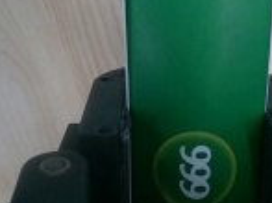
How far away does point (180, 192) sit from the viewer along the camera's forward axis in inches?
3.50

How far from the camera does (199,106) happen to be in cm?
8.3

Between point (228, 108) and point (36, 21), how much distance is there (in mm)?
251

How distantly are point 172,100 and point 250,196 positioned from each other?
0.093 feet

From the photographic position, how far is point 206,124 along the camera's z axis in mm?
84

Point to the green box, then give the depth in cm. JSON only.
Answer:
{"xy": [200, 128], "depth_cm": 8.4}

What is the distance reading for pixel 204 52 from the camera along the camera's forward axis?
8.0 cm

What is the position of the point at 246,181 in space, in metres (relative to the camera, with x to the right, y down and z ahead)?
(0.024, 0.018, 0.088)

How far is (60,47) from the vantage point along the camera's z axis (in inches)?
12.21

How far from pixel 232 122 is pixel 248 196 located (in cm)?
1.8

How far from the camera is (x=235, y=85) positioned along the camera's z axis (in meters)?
0.082

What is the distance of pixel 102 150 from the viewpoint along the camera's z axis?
0.256 feet

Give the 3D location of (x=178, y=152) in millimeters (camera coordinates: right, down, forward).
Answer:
(9, 11, 86)

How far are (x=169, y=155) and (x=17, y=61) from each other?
24.9 centimetres

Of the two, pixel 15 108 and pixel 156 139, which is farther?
pixel 15 108

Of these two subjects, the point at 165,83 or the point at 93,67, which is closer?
the point at 165,83

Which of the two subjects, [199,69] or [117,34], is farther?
[117,34]

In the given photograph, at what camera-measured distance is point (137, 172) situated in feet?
0.292
